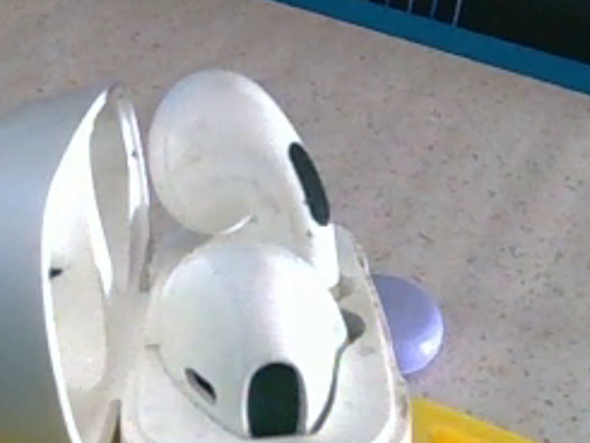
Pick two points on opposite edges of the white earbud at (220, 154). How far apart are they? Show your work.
Actual size ≈ 1.7 cm
Endpoints: (153, 126), (326, 198)
Apparent size = √((326 - 153)² + (198 - 126)²) = 187 px
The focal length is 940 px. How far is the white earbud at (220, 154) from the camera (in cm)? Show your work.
Distance = focal length × actual size / apparent size = 940 × 1.7 / 187 = 8.5 cm
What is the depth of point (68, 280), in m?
0.066
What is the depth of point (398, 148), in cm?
53.8
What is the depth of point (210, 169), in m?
0.083
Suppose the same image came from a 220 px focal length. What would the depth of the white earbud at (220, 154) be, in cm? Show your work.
Distance = focal length × actual size / apparent size = 220 × 1.7 / 187 = 2.0 cm
